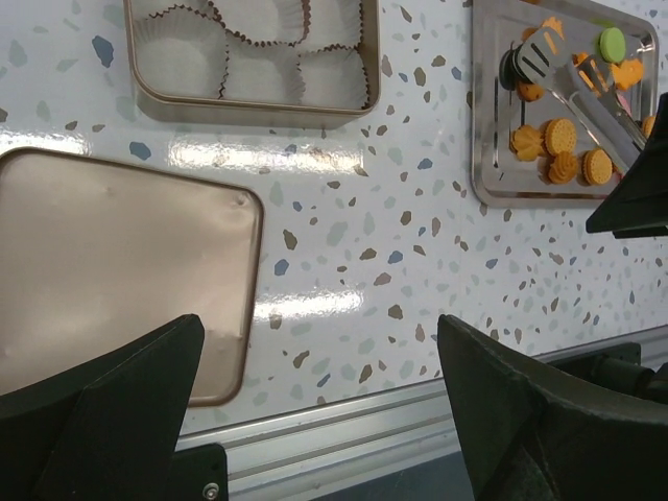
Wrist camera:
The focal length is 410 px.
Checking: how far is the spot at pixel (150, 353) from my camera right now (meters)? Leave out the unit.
0.105
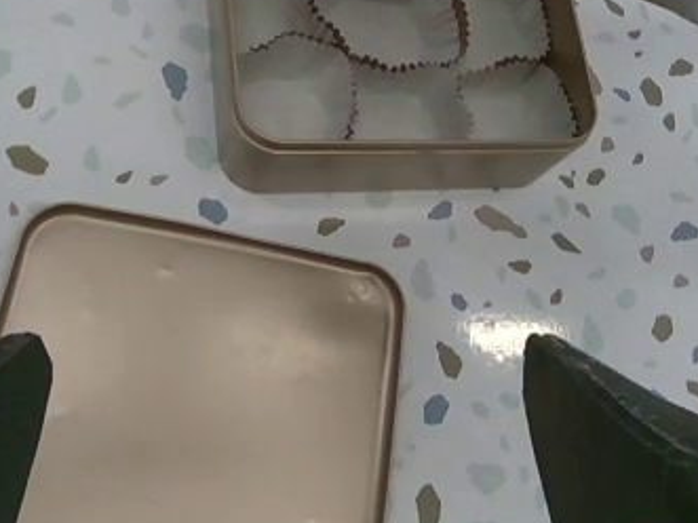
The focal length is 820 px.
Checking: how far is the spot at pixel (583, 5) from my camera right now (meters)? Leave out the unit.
0.500
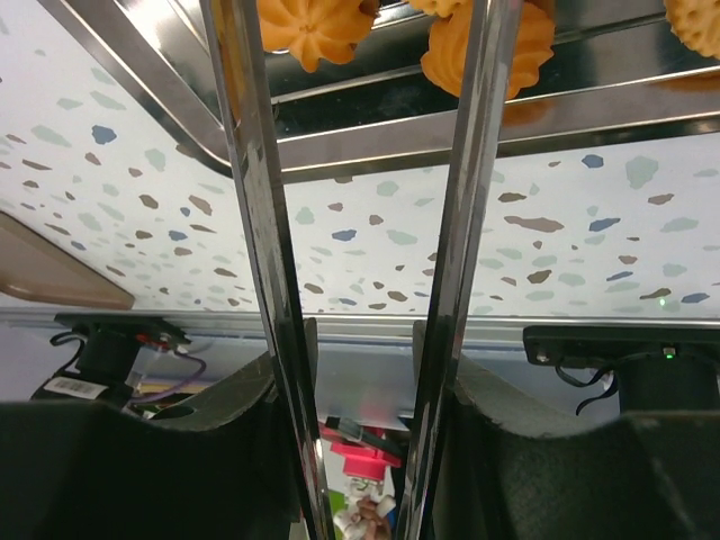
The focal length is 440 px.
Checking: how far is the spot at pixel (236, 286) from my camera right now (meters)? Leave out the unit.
0.398
